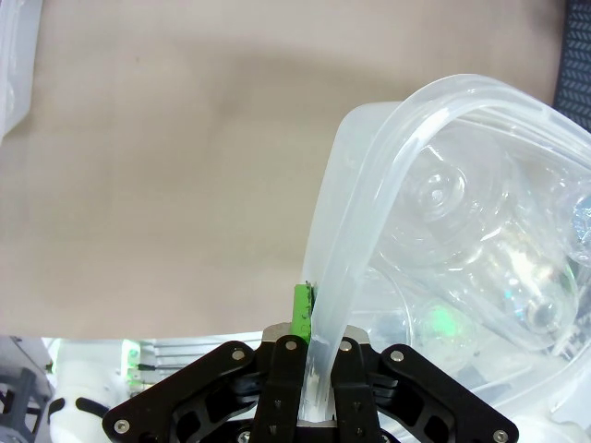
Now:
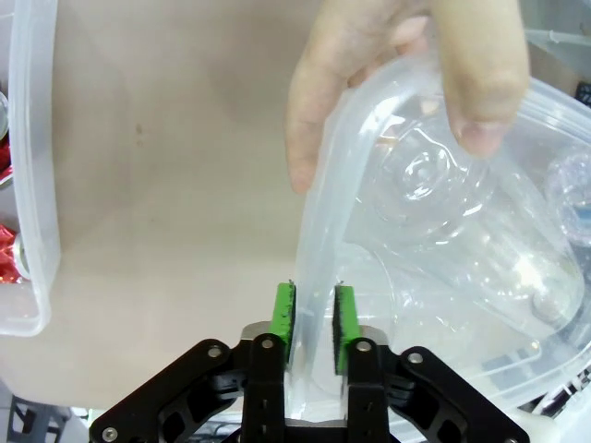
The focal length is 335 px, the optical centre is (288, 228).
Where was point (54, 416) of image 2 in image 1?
[35, 396]
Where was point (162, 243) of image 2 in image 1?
[141, 88]
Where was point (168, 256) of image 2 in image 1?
[146, 105]
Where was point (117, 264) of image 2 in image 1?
[89, 115]
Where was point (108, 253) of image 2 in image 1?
[80, 101]
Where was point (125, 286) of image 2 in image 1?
[94, 144]
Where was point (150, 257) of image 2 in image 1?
[127, 106]
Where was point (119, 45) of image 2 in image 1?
out of view
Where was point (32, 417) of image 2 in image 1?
[12, 398]
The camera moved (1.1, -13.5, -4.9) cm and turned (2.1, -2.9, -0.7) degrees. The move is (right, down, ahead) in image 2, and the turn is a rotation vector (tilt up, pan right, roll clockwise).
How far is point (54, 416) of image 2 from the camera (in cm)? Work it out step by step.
Same point in image 1: (35, 396)
Lens distortion: too large to triangulate
Estimated depth ≈ 137.9 cm
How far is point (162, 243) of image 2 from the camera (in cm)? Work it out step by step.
Same point in image 1: (141, 88)
Lens distortion: too large to triangulate
Estimated depth ≈ 32.9 cm
